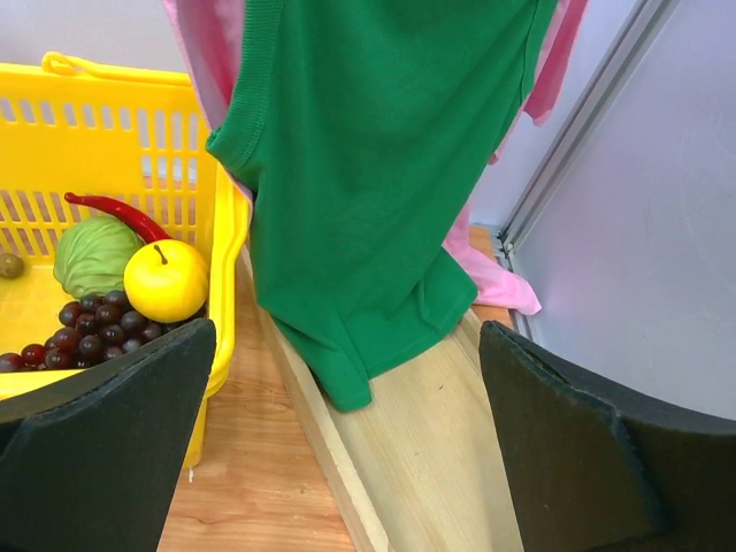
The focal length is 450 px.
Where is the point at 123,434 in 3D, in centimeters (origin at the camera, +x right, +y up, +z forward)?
(-5.1, -3.4, 9.4)

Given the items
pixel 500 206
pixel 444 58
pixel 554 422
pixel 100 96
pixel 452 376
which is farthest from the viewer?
pixel 500 206

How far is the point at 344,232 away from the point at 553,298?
36.3cm

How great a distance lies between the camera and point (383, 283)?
51.8 cm

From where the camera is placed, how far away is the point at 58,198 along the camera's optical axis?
47.2 cm

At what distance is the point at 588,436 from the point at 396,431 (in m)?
0.43

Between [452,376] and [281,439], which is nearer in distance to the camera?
[281,439]

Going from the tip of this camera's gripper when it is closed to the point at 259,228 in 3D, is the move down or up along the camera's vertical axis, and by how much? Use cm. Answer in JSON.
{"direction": "up", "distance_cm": 5.4}

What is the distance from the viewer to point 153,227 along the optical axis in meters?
0.49

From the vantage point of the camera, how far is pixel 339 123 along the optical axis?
13.43 inches

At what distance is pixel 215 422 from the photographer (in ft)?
1.49

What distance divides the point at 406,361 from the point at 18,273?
0.46 m

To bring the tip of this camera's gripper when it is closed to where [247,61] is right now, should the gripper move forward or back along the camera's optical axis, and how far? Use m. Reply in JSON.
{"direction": "forward", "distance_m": 0.104}

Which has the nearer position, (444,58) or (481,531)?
(444,58)

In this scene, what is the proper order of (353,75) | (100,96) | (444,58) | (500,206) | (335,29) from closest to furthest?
1. (335,29)
2. (353,75)
3. (444,58)
4. (100,96)
5. (500,206)

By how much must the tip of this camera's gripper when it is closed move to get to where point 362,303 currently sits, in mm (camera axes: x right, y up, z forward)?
(4, -16, 380)

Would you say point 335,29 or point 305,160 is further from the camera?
point 305,160

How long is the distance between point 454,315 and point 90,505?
1.635ft

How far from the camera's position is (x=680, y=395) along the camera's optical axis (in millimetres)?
425

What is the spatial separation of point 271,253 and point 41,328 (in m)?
0.29

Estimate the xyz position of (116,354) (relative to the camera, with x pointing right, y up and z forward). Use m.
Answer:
(-0.231, -0.076, 0.414)

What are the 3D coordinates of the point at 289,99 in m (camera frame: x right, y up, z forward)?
(-0.050, 0.114, 0.293)

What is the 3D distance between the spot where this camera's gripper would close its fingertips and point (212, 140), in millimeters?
199

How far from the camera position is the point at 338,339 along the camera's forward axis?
18.92 inches

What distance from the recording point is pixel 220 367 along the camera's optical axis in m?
0.24

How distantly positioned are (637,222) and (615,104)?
16.3 centimetres

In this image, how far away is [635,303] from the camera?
494 millimetres
